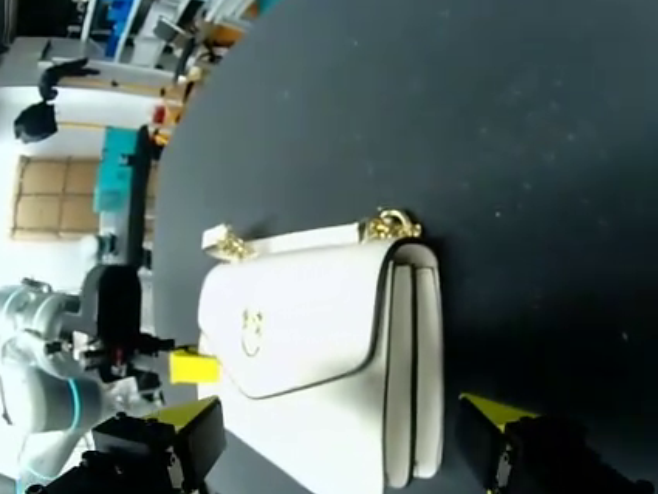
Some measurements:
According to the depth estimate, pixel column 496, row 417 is 79 mm from the camera.
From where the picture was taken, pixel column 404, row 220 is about 174 mm away.
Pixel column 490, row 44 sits 139 mm from the camera.
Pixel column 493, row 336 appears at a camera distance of 133 mm.
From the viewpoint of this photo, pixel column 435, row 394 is 139 mm away.
